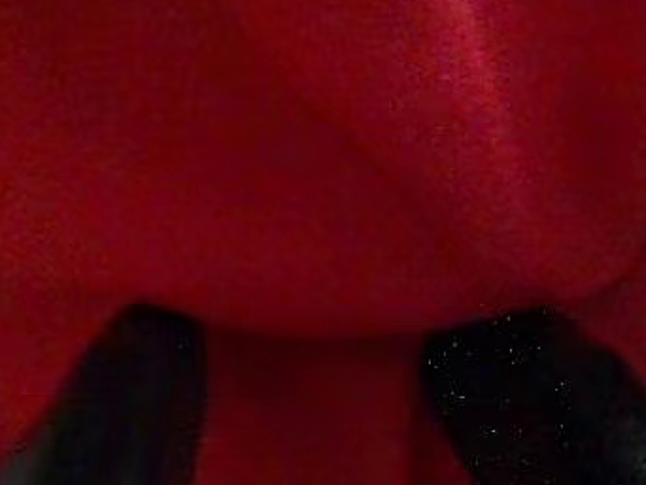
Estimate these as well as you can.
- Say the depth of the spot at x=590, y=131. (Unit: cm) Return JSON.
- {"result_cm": 7.7}
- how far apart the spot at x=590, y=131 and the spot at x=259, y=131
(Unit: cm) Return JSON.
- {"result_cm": 3.3}
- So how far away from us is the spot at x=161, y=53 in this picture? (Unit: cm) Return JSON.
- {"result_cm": 8.0}
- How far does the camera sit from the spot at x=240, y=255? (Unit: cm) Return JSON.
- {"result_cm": 8.2}
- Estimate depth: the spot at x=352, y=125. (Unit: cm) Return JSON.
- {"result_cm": 7.2}
